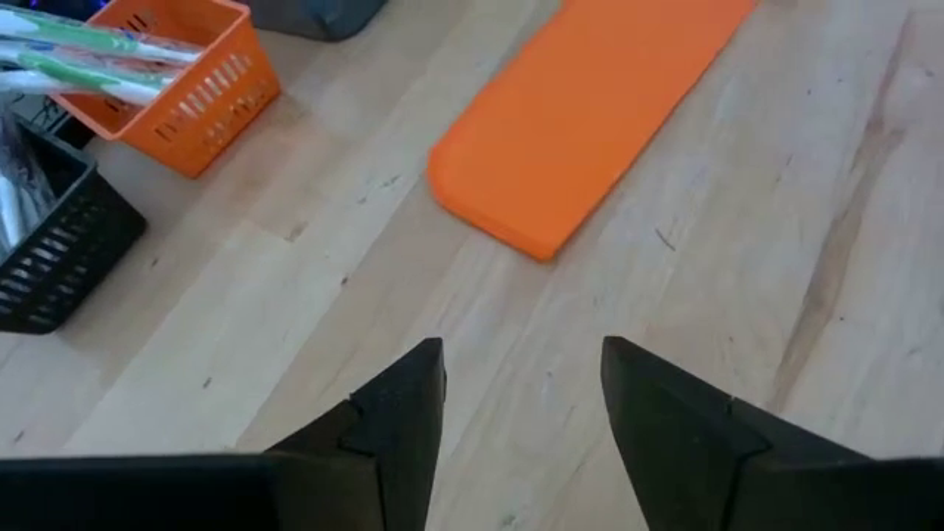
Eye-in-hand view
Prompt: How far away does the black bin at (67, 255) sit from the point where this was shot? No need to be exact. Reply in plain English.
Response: 266 mm.

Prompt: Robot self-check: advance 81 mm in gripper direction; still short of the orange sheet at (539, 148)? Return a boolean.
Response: true

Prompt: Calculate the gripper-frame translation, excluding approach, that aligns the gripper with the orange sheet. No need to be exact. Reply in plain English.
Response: It needs 21 mm to the right and 31 mm up.

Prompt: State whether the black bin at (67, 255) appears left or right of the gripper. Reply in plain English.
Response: Left, no doubt.

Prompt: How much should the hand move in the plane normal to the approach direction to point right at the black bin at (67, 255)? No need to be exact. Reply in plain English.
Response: In the gripper's frame, pointing the fingers straight at the black bin at (67, 255) calls for a shift of 241 mm to the left and 28 mm down.

